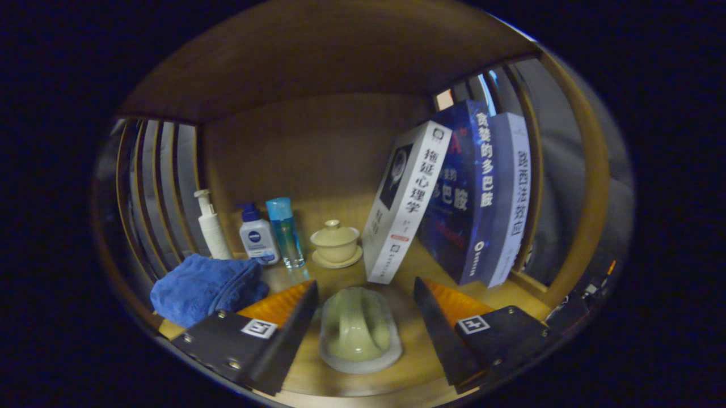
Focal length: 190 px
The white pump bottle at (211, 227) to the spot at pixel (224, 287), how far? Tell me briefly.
Straight line: 16.7 cm.
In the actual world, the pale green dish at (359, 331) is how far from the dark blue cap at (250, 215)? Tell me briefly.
It's about 26.9 cm.
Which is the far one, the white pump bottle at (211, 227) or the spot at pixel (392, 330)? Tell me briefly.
That's the white pump bottle at (211, 227).
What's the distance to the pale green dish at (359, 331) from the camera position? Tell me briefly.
That's 11.3 cm.
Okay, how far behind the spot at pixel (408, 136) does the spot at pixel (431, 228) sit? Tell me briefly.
It's 4.1 cm deeper.
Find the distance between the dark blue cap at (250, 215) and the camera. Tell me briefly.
It's roughly 27.4 cm from the lens.
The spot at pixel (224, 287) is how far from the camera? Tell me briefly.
Close to 14.6 cm.
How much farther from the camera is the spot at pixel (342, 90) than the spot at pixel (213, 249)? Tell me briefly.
Around 4.1 cm deeper.
